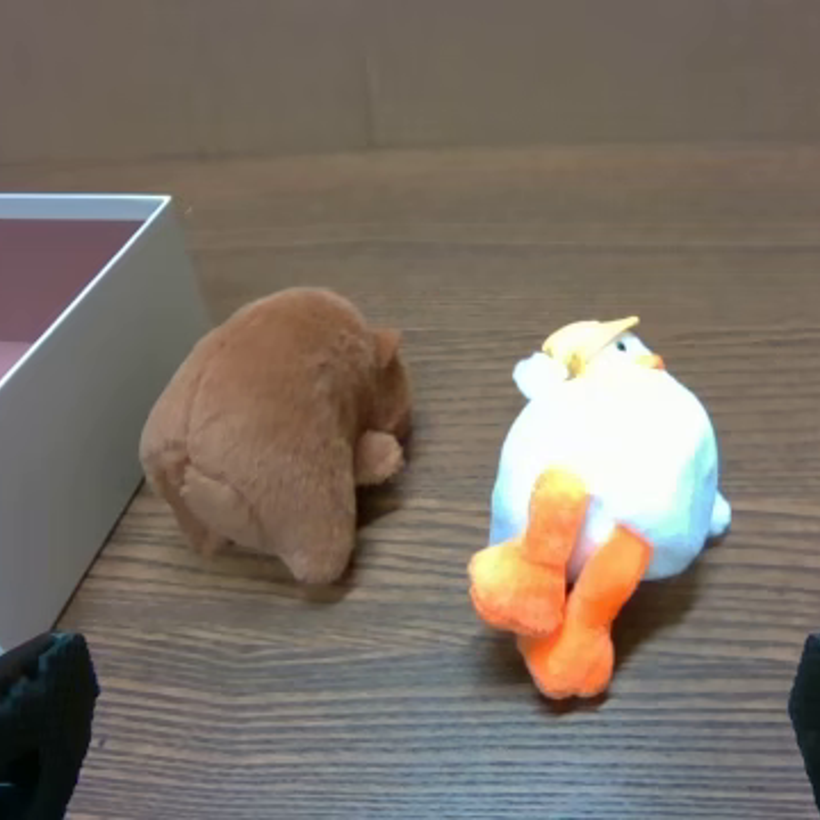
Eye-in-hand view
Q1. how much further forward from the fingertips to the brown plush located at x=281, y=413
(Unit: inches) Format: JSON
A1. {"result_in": 6.2}

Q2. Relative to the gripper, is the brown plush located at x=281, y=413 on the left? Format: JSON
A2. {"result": true}

